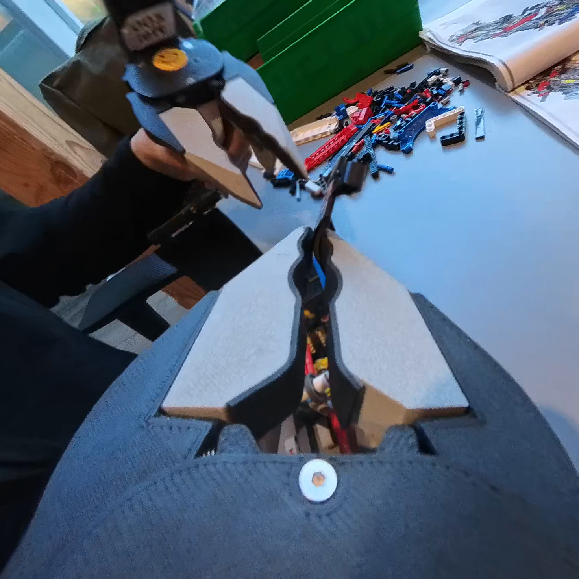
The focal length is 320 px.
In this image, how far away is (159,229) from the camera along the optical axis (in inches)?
9.33

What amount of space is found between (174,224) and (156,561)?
213mm

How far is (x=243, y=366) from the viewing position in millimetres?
76

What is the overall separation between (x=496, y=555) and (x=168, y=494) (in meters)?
0.047

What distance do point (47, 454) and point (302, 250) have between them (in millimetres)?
264

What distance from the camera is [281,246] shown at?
121mm

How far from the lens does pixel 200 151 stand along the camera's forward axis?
0.217 m

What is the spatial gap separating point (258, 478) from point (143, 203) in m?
0.386

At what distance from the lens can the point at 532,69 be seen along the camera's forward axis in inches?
10.36

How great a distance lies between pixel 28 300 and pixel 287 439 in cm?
31.5

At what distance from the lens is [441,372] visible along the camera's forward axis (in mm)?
71

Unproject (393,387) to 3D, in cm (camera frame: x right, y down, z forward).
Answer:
(2.3, 2.1, 6.9)

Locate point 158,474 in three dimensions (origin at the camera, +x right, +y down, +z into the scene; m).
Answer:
(-0.021, 0.030, 0.059)

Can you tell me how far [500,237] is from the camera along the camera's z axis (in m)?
0.220

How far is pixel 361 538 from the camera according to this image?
0.152 feet

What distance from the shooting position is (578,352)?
0.163 meters

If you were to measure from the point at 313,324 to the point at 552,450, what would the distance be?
0.167 m

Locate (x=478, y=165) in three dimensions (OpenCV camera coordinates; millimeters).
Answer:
(172, -113, 263)
